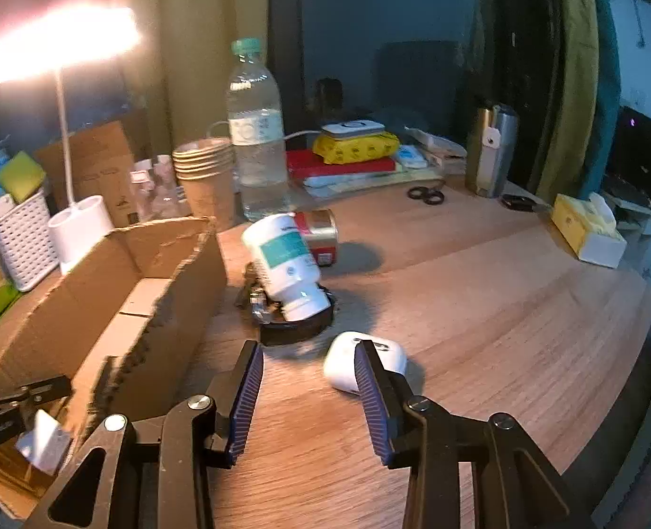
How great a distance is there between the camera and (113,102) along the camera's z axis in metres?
0.320

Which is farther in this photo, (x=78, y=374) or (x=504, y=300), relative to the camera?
(x=504, y=300)

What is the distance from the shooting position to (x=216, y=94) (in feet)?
1.303

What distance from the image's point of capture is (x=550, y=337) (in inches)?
7.96

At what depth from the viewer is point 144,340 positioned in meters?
0.129

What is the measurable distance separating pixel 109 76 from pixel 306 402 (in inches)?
20.46

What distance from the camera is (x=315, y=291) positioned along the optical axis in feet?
0.681

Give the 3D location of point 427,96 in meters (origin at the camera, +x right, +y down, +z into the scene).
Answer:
(0.283, -0.454, 0.663)

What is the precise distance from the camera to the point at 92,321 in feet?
0.647

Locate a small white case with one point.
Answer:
(381, 355)

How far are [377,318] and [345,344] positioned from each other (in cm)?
5.5

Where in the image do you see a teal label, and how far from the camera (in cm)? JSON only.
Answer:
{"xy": [286, 265], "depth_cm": 19.8}

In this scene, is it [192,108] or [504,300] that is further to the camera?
[192,108]

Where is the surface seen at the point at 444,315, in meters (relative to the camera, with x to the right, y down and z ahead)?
(0.102, 0.043, 0.234)

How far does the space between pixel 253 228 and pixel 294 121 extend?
0.377 meters

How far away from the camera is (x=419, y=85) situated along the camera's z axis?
25.09 inches

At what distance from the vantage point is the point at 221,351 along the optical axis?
0.680 ft

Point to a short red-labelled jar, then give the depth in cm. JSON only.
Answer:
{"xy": [320, 236], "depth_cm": 25.8}

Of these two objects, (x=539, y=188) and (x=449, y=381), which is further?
(x=539, y=188)

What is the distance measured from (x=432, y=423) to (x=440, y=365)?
14.3 cm
